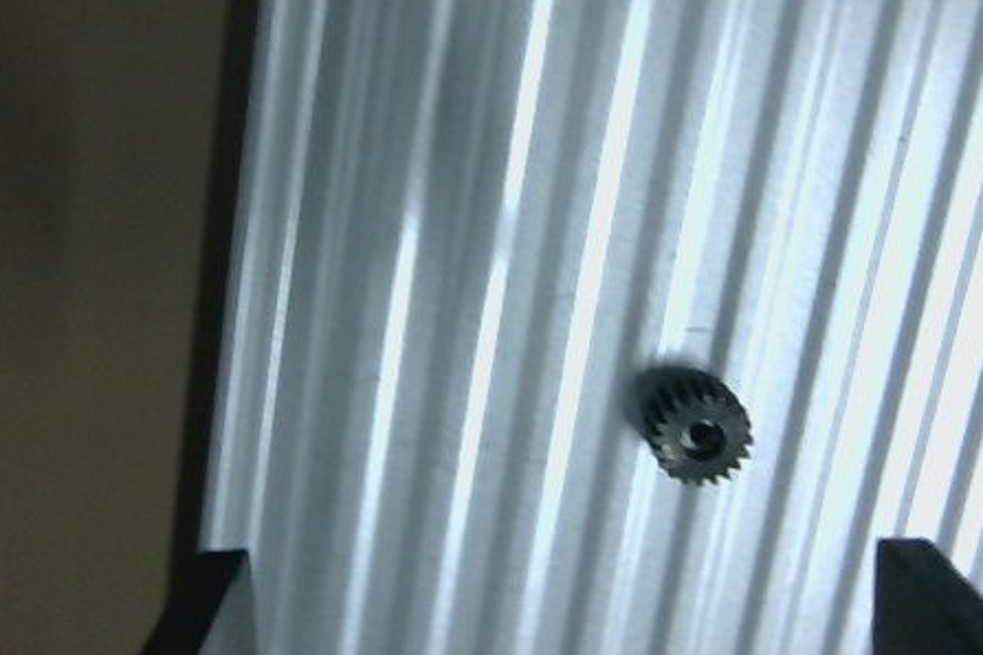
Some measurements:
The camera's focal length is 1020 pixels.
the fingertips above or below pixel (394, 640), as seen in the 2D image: above
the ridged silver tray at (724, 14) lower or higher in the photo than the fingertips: higher
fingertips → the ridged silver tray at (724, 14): 0.12 m
